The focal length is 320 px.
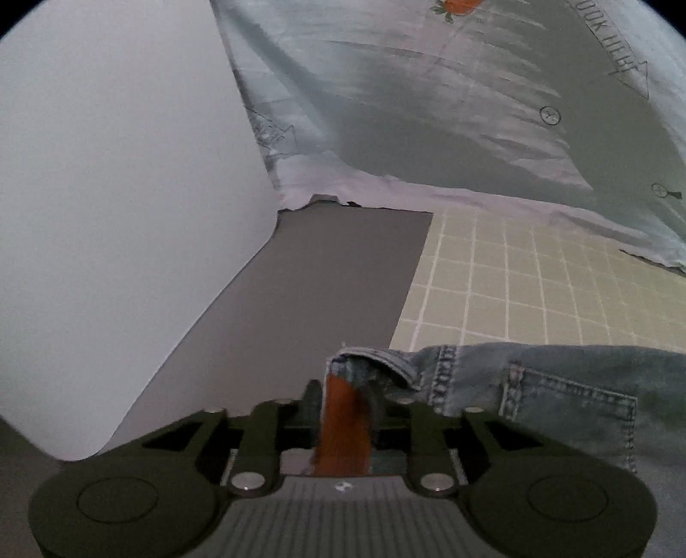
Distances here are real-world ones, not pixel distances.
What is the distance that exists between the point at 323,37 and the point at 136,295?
1.101ft

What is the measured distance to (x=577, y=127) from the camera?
0.26 metres

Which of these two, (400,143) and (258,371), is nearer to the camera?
(258,371)

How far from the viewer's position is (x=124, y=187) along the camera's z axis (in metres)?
0.20

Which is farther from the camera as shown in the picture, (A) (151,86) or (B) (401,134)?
(B) (401,134)

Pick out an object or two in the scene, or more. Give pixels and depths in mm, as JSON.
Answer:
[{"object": "grey tabletop", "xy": [322, 292], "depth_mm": 295}, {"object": "mat", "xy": [535, 274], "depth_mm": 282}]

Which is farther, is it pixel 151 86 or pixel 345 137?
pixel 345 137

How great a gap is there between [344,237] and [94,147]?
27.5 centimetres

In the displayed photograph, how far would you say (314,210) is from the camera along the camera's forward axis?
0.41m

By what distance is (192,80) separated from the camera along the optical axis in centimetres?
22.5

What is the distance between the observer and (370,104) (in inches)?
12.78

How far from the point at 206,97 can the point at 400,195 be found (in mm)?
271

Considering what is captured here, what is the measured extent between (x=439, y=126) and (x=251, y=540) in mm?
404

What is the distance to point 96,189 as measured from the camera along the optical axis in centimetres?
17.5

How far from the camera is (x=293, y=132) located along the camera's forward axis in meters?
0.37

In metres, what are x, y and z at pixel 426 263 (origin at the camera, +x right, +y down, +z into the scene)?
(0.080, -0.048, 0.307)

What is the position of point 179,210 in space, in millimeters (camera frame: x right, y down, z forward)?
(-151, -93, 253)

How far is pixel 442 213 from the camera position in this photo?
1.226ft
